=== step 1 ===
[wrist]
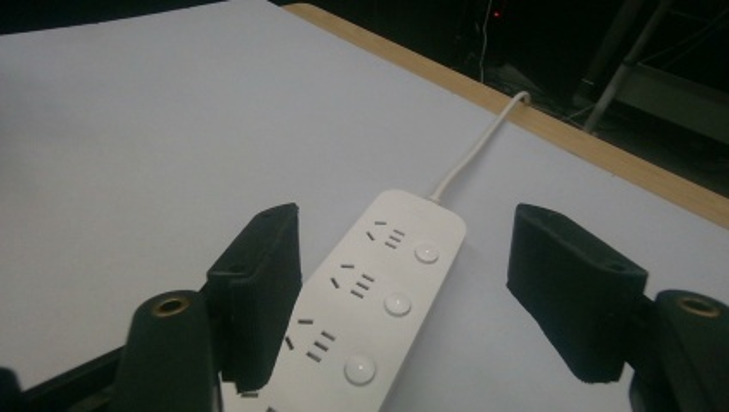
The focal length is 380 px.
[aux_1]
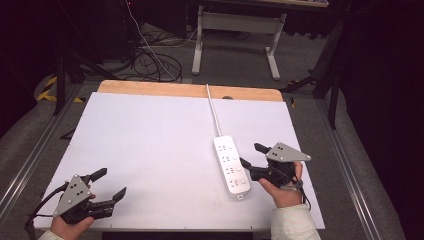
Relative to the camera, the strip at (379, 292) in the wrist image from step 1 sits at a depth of 21 cm.
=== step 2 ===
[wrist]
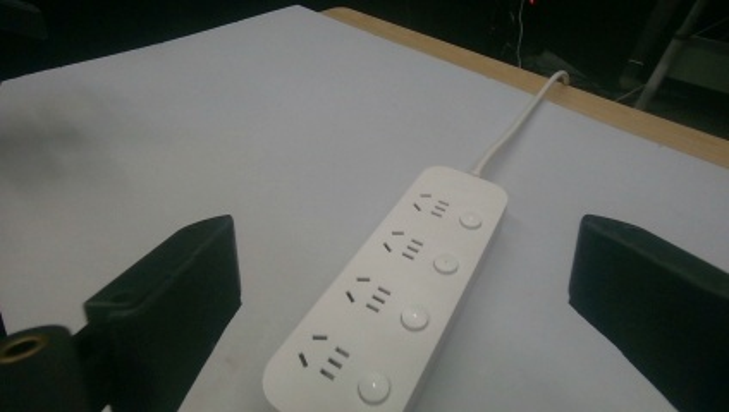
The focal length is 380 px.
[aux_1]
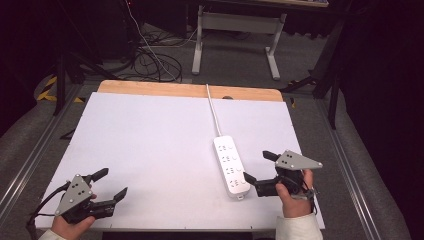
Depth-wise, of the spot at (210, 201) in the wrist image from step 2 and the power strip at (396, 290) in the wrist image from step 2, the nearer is the power strip at (396, 290) in the wrist image from step 2.
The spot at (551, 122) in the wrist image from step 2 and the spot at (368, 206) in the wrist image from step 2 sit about 23 cm from each other.
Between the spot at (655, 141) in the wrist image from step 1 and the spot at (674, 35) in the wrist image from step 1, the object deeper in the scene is the spot at (655, 141) in the wrist image from step 1.
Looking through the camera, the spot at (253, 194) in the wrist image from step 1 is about 30 cm away.
